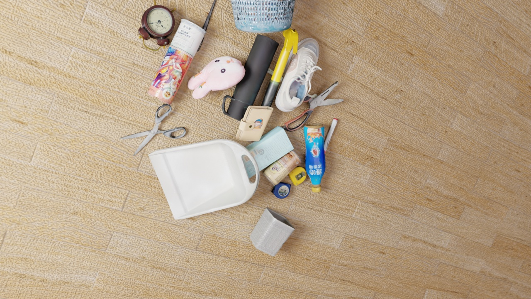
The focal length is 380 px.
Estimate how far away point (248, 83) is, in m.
1.037
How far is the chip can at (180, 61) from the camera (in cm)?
99.9
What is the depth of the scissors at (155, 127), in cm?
104.0
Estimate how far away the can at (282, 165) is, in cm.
118.0
